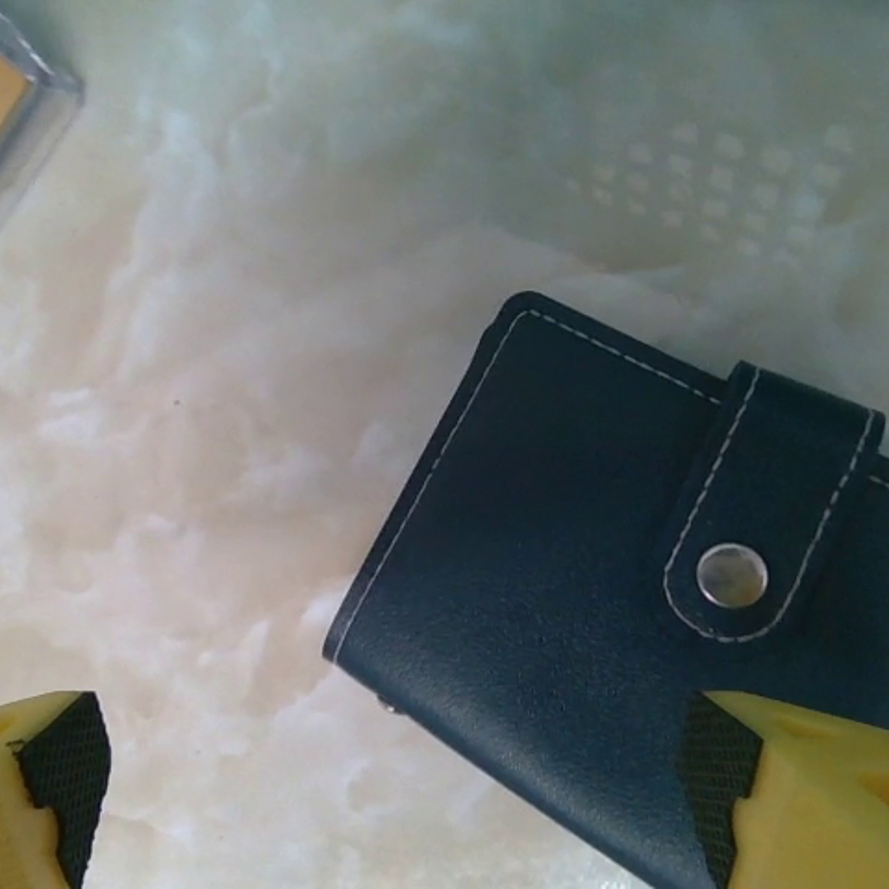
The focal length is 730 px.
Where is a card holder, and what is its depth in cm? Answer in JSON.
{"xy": [632, 613], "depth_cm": 11.5}
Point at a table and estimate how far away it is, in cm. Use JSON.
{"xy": [226, 465], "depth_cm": 16.3}
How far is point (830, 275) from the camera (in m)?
0.118
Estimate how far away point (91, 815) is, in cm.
9.2
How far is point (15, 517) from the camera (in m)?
0.188
